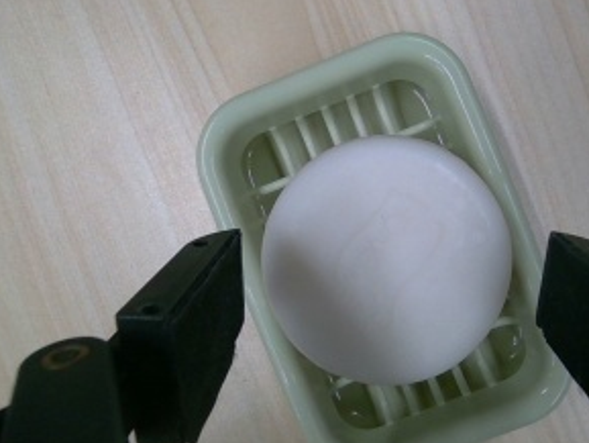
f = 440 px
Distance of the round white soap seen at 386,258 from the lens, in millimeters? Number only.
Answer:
108
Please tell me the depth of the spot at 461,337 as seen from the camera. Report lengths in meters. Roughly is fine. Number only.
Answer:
0.11
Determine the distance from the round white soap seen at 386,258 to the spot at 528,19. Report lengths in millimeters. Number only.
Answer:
111
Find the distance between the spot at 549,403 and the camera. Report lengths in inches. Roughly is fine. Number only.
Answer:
5
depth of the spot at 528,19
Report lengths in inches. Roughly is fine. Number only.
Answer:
6
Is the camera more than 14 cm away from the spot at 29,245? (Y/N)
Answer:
Y.
